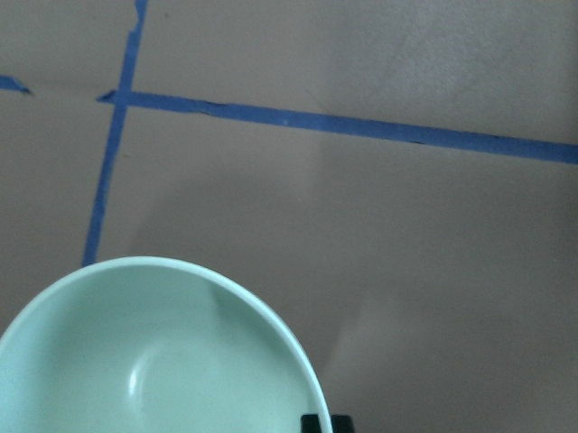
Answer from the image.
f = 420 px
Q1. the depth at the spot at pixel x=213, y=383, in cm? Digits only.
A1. 19.3

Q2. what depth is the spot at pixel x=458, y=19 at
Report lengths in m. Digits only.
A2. 0.235

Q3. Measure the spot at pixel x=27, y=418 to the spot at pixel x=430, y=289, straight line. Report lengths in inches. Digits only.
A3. 7.8

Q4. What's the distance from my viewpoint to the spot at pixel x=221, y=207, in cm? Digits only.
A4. 25.5

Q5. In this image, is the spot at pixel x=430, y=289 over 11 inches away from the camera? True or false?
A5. False

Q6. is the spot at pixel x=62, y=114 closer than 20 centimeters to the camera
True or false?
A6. False

